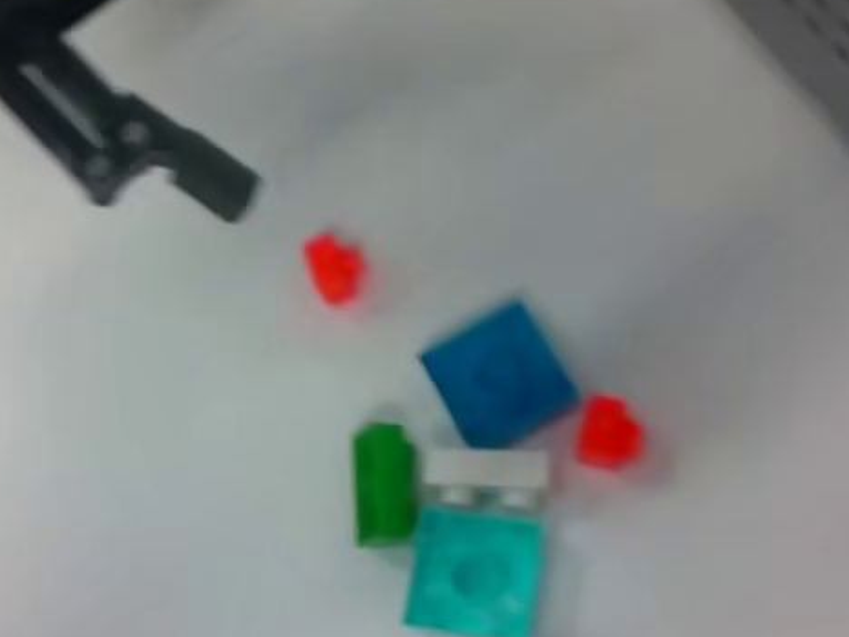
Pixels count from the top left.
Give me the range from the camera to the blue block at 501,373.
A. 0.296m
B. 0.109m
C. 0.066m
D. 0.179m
A. 0.296m

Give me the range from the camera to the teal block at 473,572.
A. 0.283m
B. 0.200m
A. 0.283m

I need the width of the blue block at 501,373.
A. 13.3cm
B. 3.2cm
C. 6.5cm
B. 3.2cm

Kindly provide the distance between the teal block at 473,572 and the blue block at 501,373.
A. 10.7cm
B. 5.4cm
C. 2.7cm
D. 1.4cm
B. 5.4cm

